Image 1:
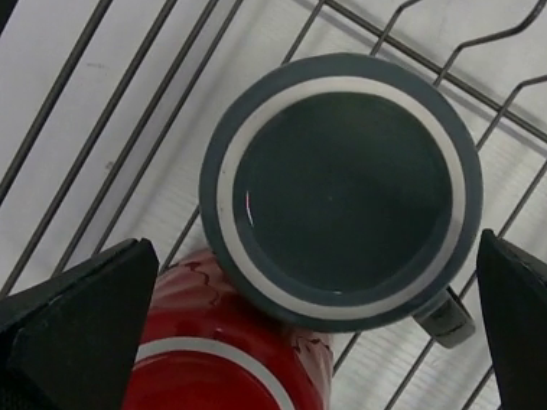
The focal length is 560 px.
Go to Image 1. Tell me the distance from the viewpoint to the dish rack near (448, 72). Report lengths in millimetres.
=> That's 254 millimetres.
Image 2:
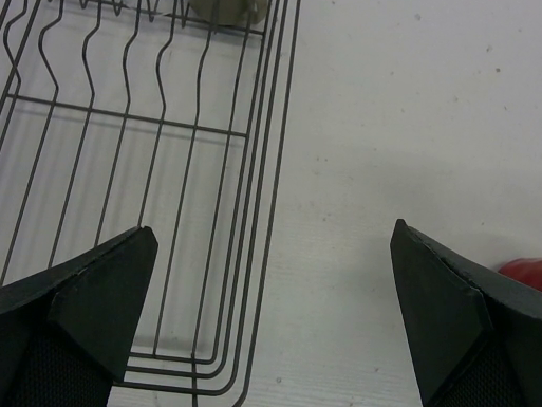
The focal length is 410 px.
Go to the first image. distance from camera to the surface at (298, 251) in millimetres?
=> Roughly 163 millimetres from the viewpoint.
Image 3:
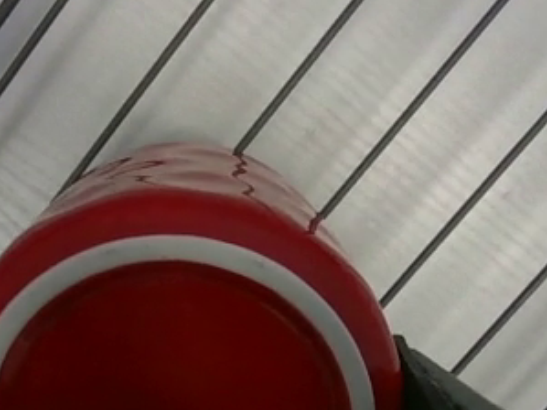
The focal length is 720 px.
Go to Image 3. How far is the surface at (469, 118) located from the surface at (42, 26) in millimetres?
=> Around 129 millimetres, point to point.
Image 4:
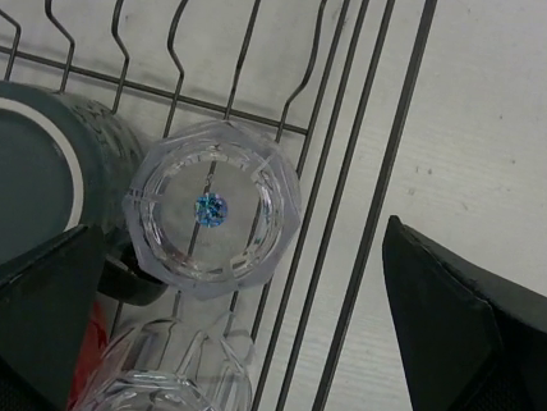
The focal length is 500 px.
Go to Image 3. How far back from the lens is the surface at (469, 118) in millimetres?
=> 223 millimetres.
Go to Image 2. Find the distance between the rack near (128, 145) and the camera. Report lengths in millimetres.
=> It's 375 millimetres away.
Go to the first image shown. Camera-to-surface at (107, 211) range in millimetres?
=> 285 millimetres or so.
